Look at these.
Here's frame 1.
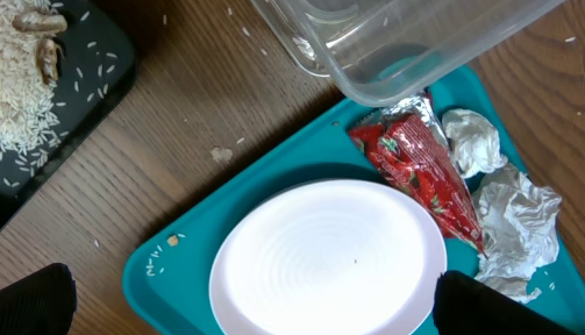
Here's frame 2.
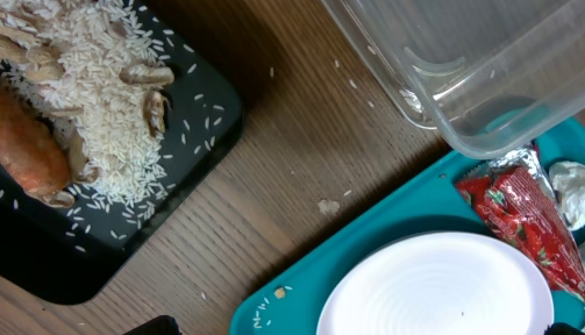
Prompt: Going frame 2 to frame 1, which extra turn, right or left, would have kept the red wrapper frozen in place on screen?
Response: left

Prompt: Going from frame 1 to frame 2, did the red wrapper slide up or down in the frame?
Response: down

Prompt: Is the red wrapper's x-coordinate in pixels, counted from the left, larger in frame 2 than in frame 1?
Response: yes

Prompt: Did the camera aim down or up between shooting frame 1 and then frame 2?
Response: up

